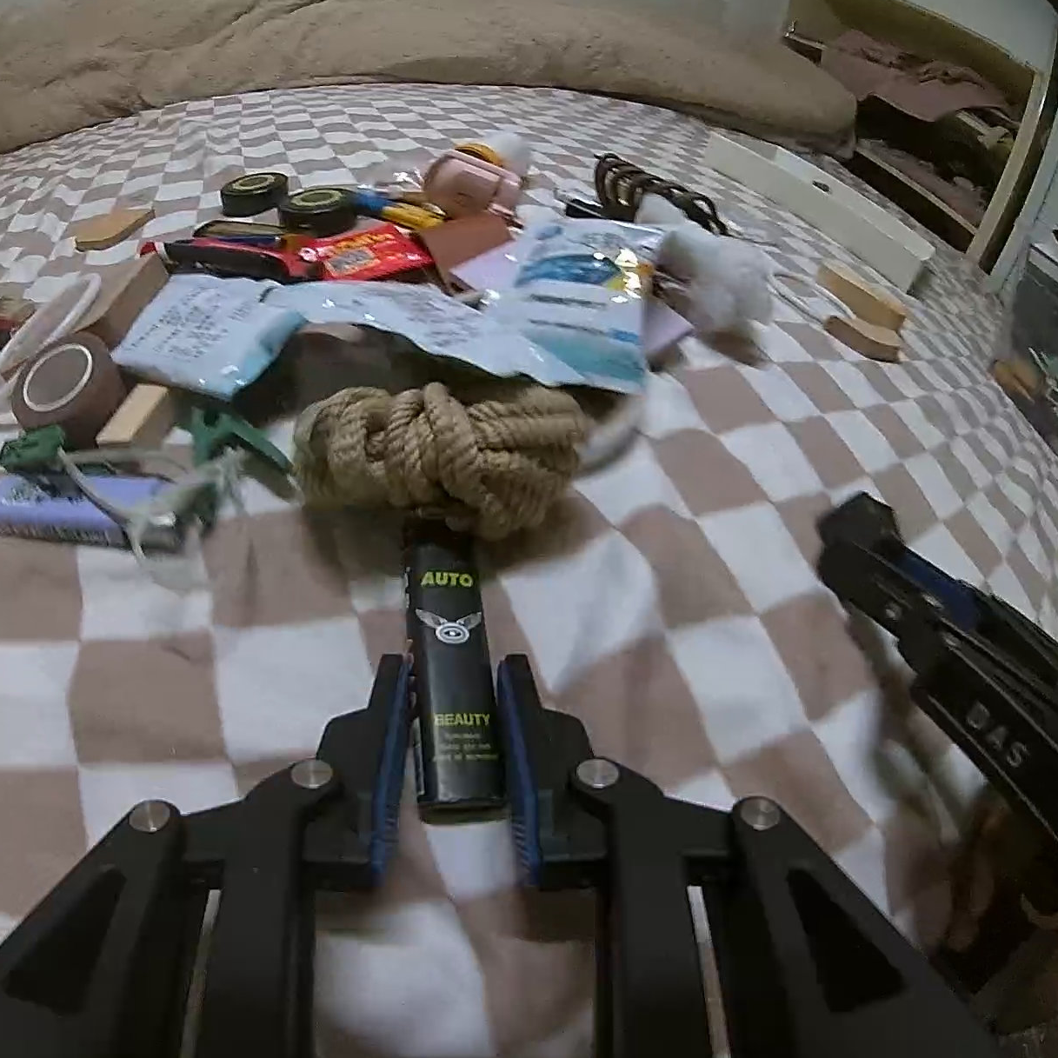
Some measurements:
- Any idea how wide the slim black bottle located at 455,672 is? Answer in cm.
- about 2 centimeters
- Identify the one closer to the camera: the slim black bottle located at 455,672 or the checkered bed located at 716,498.
- the slim black bottle
